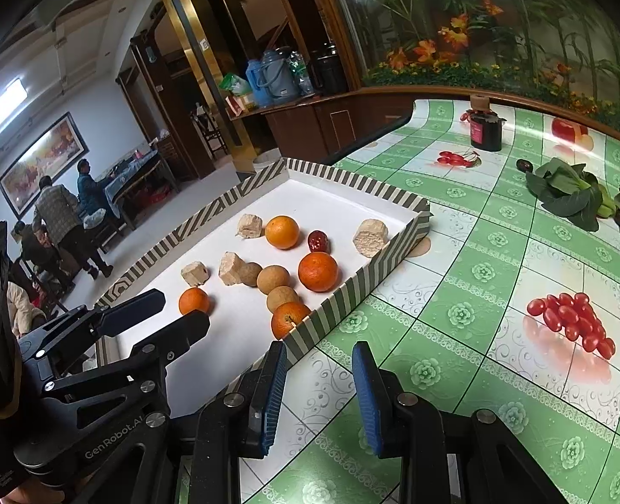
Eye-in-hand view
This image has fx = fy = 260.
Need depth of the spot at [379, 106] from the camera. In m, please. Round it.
1.19m
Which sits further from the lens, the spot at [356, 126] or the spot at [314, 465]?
the spot at [356, 126]
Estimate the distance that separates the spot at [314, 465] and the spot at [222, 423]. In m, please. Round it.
0.10m
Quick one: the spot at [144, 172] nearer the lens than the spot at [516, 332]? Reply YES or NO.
NO
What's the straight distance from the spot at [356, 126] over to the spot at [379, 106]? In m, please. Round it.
0.20m
